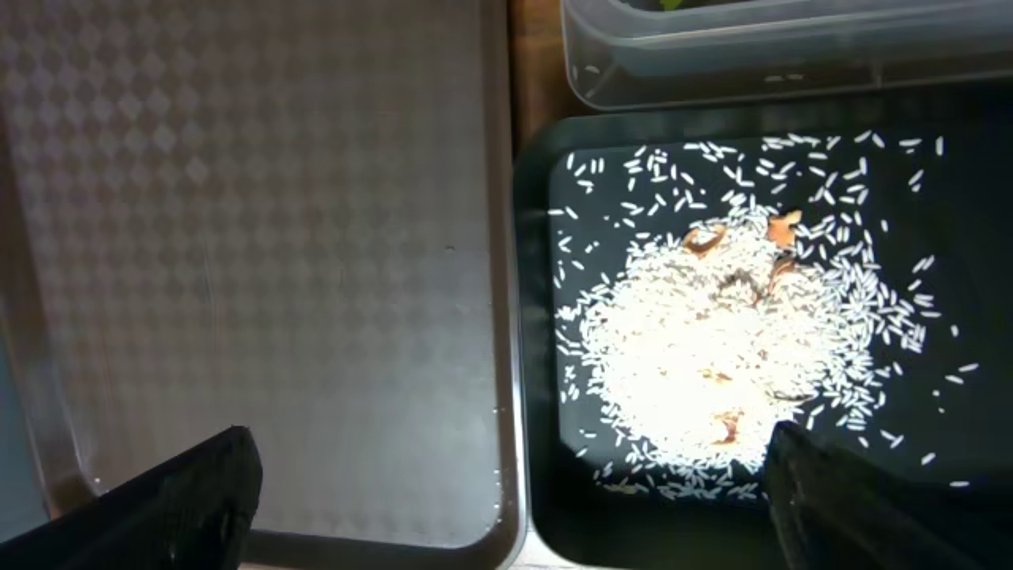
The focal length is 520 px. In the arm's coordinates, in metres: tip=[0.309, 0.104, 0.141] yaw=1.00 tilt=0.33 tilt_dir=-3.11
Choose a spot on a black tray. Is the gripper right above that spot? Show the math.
Black tray: at (641, 531)
Where the gripper would land: (564, 307)
Offset right in the image ≈ 0.040 m
Offset up in the image ≈ -0.105 m
Image right, in the arm's axes = (cos(yaw), sin(yaw)) = (cos(1.00), sin(1.00)) = (0.540, 0.841)
Image up, in the arm's axes = (-sin(yaw), cos(yaw)) = (-0.841, 0.540)
Move = offset right × image right + offset up × image up = 0.040 × (0.540, 0.841) + (-0.105) × (-0.841, 0.540) = (0.110, -0.023) m
Goal = tip + move = (0.309, 0.104) + (0.110, -0.023) = (0.419, 0.081) m
Distance to move = √(0.110² + (-0.023)²) = 0.112 m
Lined up (within 0.02 m)? 0.112 ≥ 0.02, so no
